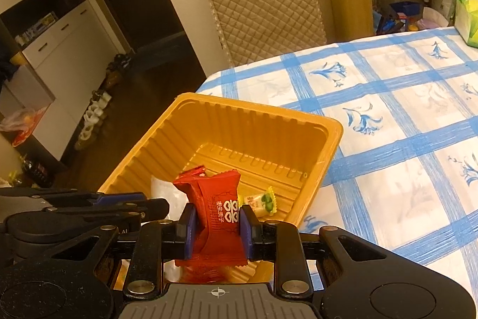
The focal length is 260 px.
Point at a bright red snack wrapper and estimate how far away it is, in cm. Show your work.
Location: (217, 246)
Opposite edges: (208, 177), (211, 266)
Size in pixels = sqrt((211 - 208)^2 + (266 - 177)^2) = 89 px
Physical size ≈ 4.9 cm
Distance = focal length * physical size / size in pixels = 260 * 4.9 / 89 = 14.3 cm
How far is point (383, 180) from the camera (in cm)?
24.0
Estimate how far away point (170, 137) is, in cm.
33.3
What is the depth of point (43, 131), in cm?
164.6
